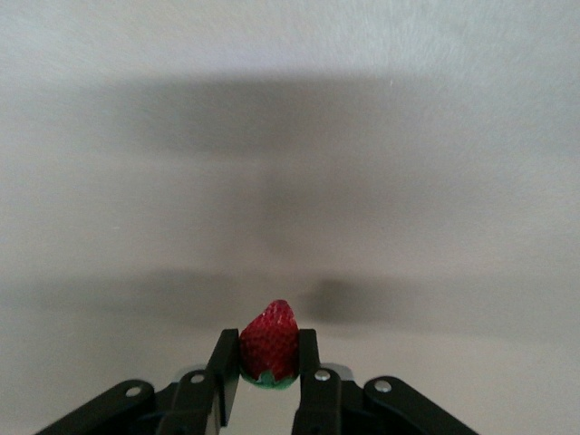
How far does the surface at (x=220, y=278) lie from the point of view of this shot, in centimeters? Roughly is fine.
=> About 19 cm.
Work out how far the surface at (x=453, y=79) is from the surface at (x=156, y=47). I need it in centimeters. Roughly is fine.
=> About 12 cm.
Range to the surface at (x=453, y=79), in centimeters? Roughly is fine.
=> About 14 cm.
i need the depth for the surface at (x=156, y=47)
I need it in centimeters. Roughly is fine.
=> About 15 cm.
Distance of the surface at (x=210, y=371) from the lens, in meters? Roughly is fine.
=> About 0.12 m.
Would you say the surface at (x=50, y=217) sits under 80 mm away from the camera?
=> No.
